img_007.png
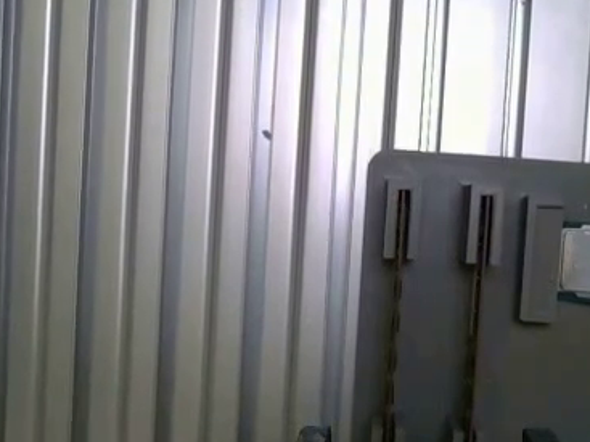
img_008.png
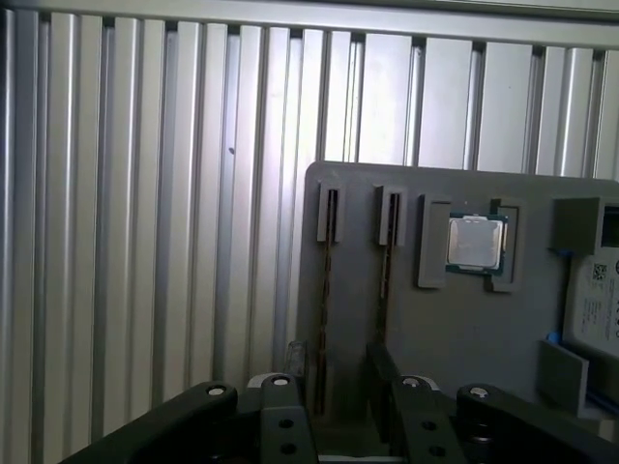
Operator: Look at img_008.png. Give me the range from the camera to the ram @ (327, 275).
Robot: 238mm
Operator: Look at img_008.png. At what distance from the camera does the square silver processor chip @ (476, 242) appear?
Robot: 234mm
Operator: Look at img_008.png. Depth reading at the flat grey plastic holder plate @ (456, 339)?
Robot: 246mm
